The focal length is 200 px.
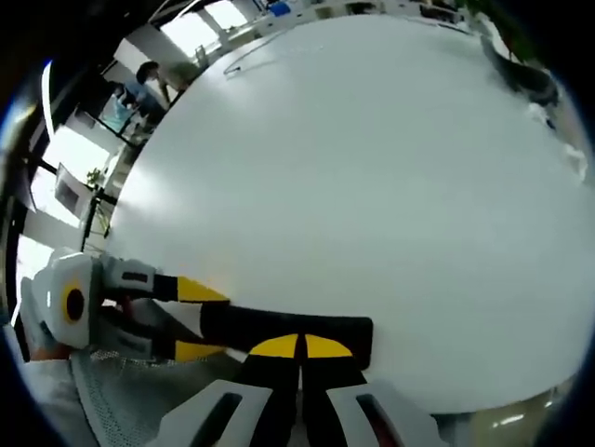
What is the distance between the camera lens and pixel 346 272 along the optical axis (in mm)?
145

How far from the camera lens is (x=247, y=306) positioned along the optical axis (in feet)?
0.55

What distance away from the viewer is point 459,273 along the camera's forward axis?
109mm

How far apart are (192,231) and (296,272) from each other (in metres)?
0.16

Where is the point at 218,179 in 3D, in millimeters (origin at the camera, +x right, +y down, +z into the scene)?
(-110, -82, 240)

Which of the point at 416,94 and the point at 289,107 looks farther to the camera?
the point at 289,107

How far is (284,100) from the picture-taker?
0.25 metres

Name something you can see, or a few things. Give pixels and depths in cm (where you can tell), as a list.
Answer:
- person [152, 76]
- remote [279, 324]: 13.1 cm

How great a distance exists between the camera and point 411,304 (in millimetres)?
119

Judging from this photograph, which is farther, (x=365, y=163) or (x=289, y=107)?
(x=289, y=107)

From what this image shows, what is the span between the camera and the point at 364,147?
6.67 inches

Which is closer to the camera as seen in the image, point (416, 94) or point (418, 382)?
point (418, 382)

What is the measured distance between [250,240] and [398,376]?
177 mm

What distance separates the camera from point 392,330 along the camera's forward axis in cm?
11.9

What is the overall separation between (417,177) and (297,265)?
0.13 m

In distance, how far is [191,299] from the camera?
0.15 metres

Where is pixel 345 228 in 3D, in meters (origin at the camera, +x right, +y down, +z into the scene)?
(0.037, -0.009, 0.155)

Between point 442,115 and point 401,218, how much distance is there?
0.15 m
